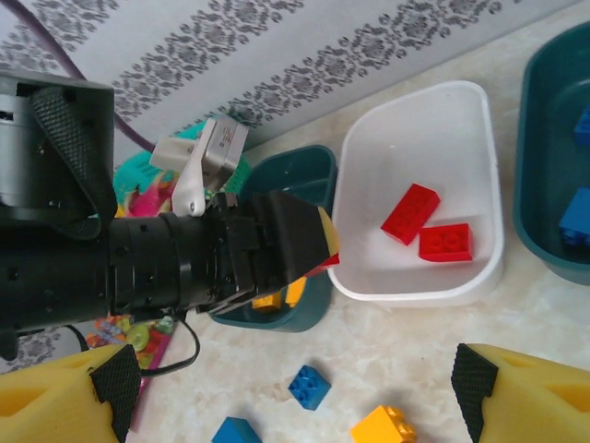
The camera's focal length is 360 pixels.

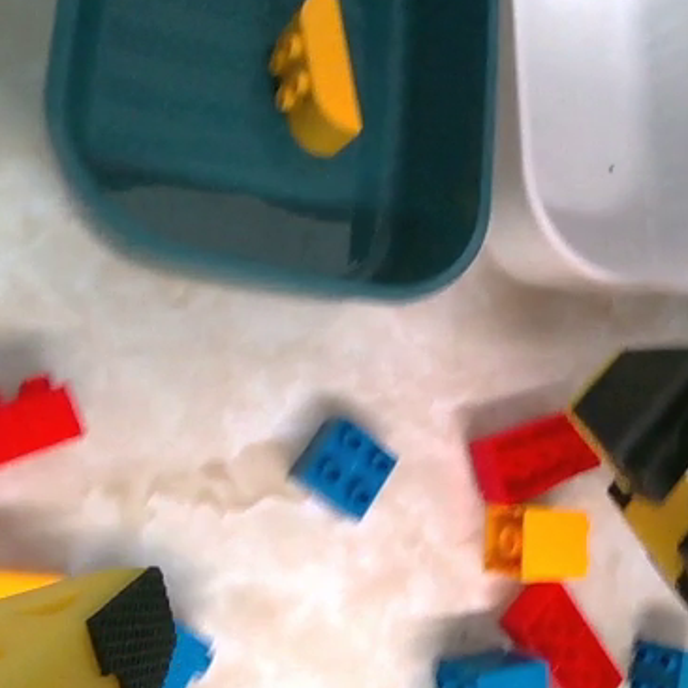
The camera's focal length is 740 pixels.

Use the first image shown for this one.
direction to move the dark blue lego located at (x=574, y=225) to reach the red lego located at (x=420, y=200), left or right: left
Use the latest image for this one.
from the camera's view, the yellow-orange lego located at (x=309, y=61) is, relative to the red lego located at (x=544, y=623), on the left.
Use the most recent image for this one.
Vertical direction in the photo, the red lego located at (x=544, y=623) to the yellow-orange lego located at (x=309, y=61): up.
